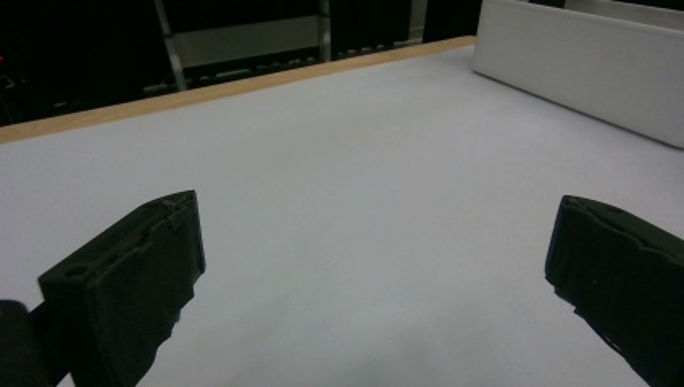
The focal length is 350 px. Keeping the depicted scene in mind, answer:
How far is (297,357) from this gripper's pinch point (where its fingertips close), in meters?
0.095

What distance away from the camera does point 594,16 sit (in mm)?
337

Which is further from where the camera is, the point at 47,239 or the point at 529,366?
the point at 47,239

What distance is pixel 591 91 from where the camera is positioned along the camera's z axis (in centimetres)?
36.4

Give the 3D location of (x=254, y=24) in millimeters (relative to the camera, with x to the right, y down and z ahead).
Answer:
(-414, -796, 1640)

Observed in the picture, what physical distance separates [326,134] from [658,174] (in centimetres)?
29.0

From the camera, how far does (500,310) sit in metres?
0.190

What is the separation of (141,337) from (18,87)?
183.1 cm

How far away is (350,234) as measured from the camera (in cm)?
23.5

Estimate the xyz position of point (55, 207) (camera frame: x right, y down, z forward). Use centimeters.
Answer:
(-20.8, 1.0, 25.3)

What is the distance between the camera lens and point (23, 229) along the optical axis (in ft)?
0.767

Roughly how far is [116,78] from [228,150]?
5.045 ft

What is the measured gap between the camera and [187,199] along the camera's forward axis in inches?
3.28

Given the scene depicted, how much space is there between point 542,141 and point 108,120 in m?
0.466

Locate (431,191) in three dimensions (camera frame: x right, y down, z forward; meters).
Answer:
(0.070, -0.002, 0.273)

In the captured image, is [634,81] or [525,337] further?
[634,81]

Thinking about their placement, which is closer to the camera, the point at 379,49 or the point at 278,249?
the point at 278,249

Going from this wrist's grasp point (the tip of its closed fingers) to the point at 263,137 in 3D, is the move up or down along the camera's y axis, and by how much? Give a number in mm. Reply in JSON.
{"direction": "up", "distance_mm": 61}

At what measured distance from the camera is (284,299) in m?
0.195

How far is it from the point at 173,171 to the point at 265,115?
12.2cm

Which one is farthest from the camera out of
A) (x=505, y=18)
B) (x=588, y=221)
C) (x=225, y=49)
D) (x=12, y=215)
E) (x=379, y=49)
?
(x=379, y=49)

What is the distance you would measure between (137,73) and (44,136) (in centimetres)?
136.2

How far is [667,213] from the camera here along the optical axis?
0.836 feet

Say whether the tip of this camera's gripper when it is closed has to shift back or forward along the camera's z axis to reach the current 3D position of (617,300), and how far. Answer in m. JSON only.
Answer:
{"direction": "back", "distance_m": 0.044}

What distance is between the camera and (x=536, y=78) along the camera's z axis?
0.407m

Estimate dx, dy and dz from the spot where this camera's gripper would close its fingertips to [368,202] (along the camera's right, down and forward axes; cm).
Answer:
(1.0, -0.1, 14.8)

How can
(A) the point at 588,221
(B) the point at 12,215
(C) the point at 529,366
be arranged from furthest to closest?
(B) the point at 12,215 → (C) the point at 529,366 → (A) the point at 588,221
